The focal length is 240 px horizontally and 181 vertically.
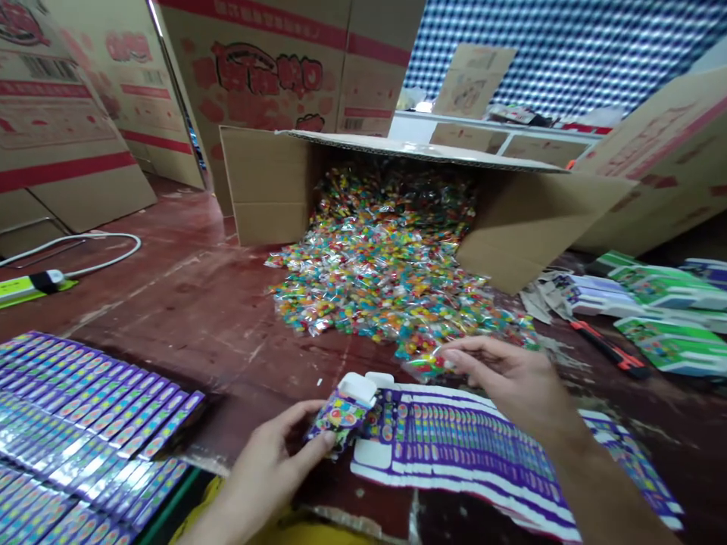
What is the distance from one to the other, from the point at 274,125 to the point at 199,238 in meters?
0.484

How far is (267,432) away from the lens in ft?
0.741

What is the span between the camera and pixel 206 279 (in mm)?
506

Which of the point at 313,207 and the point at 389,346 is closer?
the point at 389,346

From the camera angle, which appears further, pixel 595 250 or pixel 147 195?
pixel 595 250

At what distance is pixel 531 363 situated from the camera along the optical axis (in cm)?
23.3

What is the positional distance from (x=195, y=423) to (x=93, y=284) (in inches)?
17.38

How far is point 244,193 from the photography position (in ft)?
1.497

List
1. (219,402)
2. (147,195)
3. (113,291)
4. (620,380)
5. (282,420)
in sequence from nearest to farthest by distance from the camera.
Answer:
1. (282,420)
2. (219,402)
3. (113,291)
4. (620,380)
5. (147,195)

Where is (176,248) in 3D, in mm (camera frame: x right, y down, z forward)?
(-495, -83, 579)

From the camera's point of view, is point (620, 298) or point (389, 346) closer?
point (389, 346)

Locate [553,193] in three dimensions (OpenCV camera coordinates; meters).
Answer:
(0.321, -0.180, 0.442)

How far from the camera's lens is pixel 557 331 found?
0.572 meters

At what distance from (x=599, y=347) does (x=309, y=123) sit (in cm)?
103.8

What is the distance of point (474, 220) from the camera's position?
0.591 metres

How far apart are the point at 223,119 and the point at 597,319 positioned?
3.652 feet

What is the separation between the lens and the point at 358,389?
296 millimetres

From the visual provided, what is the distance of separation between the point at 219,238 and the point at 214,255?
0.096m

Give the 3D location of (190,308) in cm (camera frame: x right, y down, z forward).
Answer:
(-34.1, 9.4, 43.4)

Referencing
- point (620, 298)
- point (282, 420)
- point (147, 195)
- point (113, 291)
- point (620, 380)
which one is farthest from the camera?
point (147, 195)

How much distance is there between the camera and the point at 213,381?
33.8 centimetres

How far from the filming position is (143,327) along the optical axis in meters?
0.381

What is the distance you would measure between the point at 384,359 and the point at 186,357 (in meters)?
0.328
